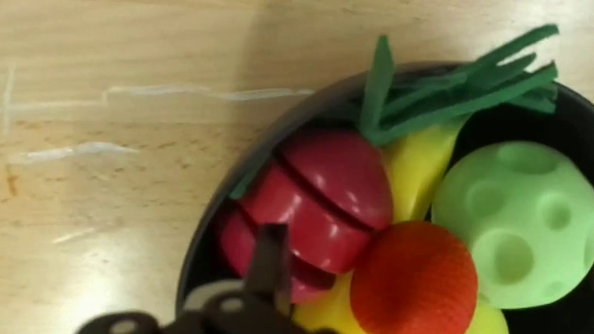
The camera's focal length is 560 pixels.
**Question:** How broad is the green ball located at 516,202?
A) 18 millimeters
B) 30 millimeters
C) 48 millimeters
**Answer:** C)

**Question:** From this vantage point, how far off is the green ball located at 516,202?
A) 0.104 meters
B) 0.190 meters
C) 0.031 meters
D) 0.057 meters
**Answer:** B)

